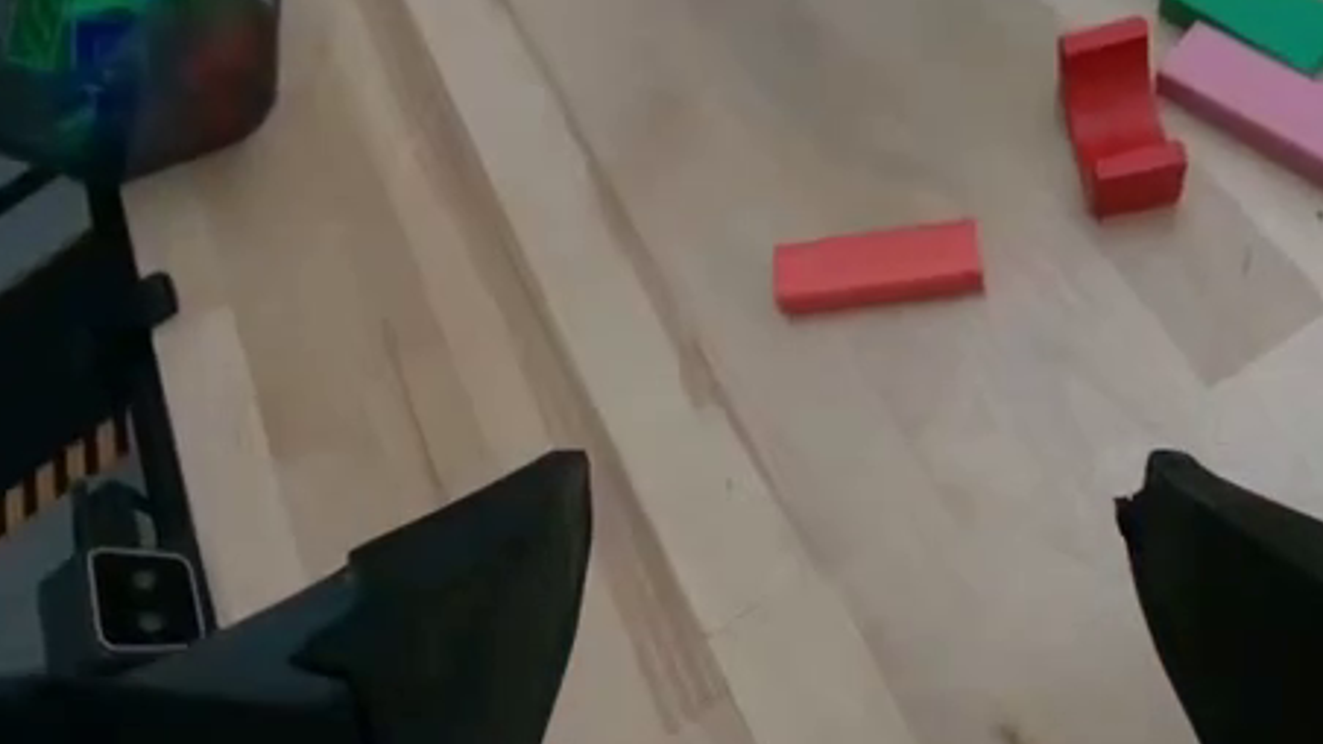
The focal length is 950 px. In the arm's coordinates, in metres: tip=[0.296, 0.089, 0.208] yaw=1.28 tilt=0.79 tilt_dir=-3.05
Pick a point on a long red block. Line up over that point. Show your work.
Long red block: at (905, 265)
Going straight down, the gripper lands at: (1052, 604)
Error right in the picture ≈ -0.039 m
Error up in the picture ≈ 0.118 m
Picture right, in the arm's axes = (cos(yaw), sin(yaw)) = (cos(1.28), sin(1.28)) = (0.287, 0.958)
Picture up, in the arm's axes = (-sin(yaw), cos(yaw)) = (-0.958, 0.287)
Move = error right × picture right + error up × picture up = -0.039 × (0.287, 0.958) + 0.118 × (-0.958, 0.287) = (-0.124, -0.003) m
New position = tip + move = (0.296, 0.089) + (-0.124, -0.003) = (0.172, 0.086) m
Length of the move = √((-0.124)² + (-0.003)²) = 0.124 m
Already lined up (within 0.02 m)? 0.124 ≥ 0.02, so no
